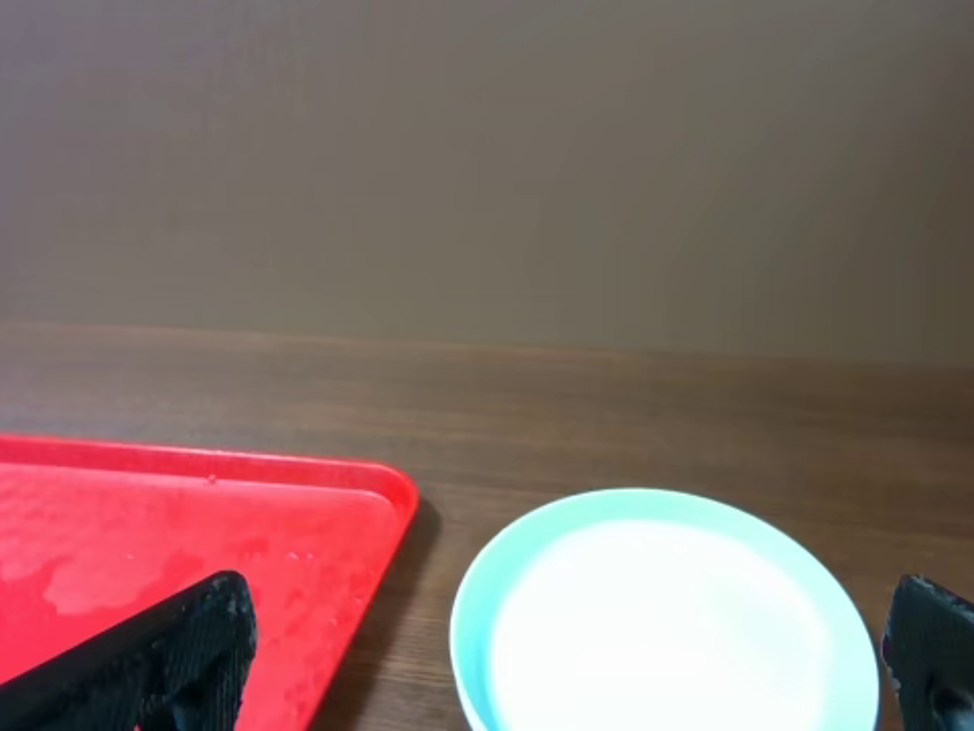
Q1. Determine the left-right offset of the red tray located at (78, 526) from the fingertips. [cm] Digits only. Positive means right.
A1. -29.1

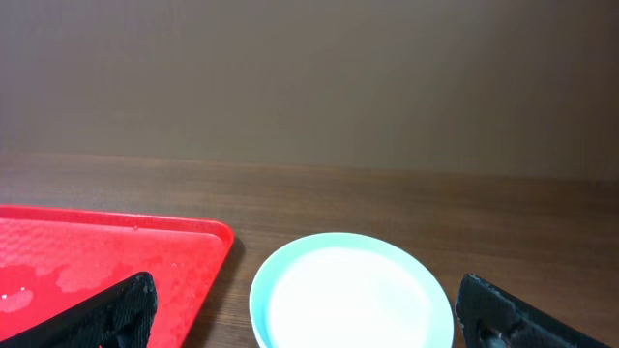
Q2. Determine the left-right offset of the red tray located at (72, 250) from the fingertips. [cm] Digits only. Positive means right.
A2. -29.1

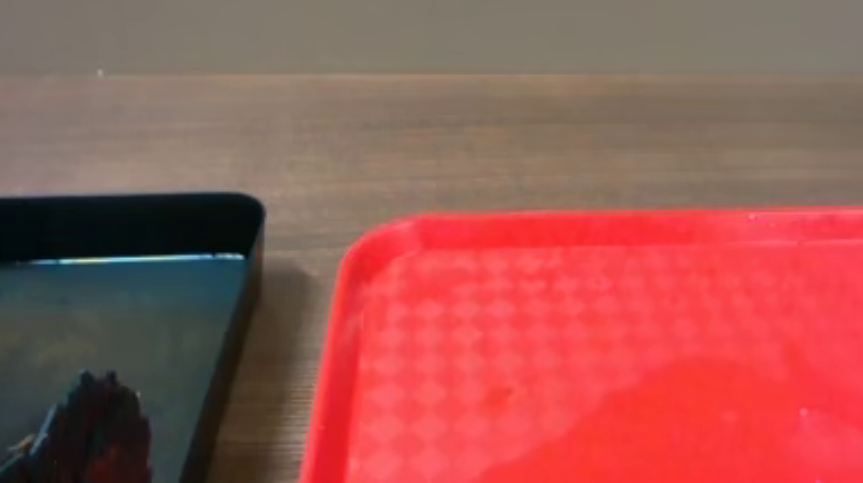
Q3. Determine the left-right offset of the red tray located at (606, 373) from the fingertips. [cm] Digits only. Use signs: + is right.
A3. 4.3

